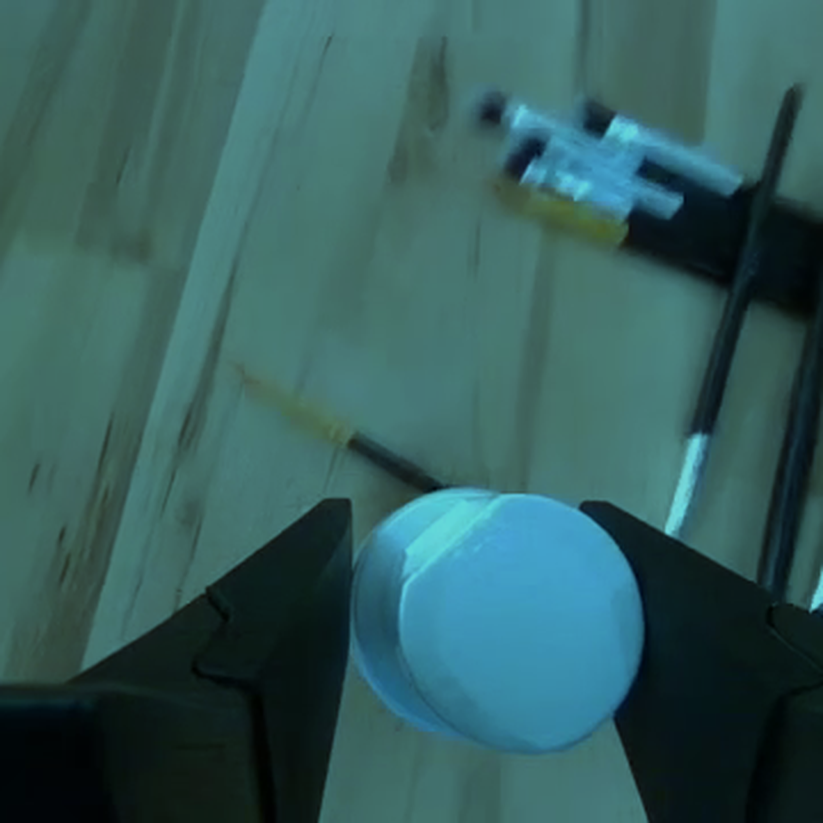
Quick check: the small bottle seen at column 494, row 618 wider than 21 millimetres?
yes
